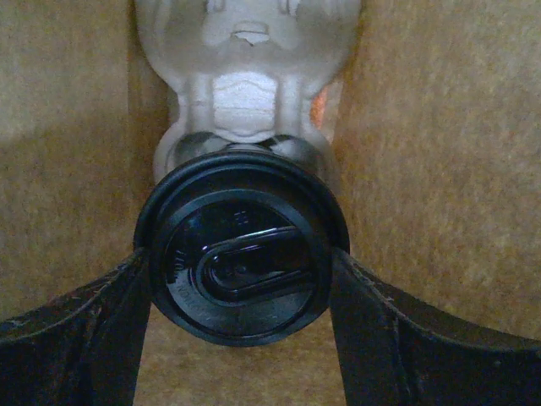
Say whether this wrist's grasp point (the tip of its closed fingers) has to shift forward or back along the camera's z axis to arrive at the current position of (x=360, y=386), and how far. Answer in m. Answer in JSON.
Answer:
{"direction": "back", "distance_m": 0.044}

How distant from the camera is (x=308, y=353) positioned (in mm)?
169

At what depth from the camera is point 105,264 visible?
18.7cm

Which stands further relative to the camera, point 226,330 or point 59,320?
point 226,330

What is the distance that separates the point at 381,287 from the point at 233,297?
62mm

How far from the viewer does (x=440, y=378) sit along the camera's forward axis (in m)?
0.06

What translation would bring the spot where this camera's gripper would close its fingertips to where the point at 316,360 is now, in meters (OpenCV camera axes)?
(0.032, 0.050, 0.017)

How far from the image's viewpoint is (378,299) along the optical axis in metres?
0.09

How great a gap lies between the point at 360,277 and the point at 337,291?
0.072ft

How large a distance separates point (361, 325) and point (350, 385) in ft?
0.08

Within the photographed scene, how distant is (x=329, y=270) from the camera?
0.465 feet

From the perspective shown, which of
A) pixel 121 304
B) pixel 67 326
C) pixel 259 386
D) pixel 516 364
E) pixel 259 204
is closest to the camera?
pixel 516 364

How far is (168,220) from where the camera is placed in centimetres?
13.5

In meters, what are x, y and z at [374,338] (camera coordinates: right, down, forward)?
(0.026, 0.034, 0.093)

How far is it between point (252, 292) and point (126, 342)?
52mm

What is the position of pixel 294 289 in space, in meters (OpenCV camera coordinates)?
(0.009, 0.034, 0.143)

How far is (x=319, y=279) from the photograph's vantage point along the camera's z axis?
143 mm

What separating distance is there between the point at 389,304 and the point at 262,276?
0.06 meters

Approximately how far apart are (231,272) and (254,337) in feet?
0.10

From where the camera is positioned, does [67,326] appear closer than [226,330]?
Yes

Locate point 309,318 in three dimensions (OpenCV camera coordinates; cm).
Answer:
(1.6, 4.6, 14.7)

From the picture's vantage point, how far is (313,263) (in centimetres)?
14.2

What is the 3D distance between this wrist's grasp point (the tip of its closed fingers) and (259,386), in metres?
0.06

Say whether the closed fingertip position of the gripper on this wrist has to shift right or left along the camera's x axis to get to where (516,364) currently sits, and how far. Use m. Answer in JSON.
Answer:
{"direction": "right", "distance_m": 0.043}

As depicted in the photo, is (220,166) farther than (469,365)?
Yes

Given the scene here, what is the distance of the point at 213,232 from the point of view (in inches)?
5.48

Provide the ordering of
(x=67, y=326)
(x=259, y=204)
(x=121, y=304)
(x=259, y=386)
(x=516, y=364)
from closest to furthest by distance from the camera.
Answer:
(x=516, y=364)
(x=67, y=326)
(x=121, y=304)
(x=259, y=204)
(x=259, y=386)
